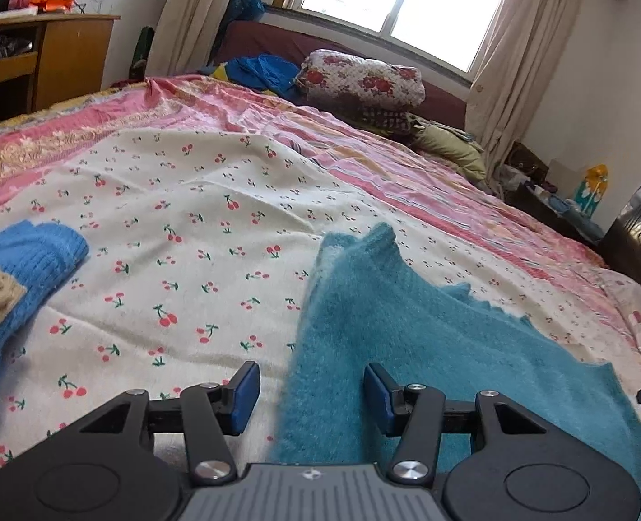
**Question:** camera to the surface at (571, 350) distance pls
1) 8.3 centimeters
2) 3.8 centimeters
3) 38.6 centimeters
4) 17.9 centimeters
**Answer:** 3

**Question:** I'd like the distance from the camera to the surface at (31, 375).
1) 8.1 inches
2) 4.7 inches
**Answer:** 2

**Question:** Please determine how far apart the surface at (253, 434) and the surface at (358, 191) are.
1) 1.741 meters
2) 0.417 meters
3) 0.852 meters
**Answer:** 2

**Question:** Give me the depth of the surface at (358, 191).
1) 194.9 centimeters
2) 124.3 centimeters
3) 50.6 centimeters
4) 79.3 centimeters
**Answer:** 3

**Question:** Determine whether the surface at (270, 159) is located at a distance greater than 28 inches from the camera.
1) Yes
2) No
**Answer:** 2

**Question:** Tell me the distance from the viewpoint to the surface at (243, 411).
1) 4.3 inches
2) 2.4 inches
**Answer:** 1

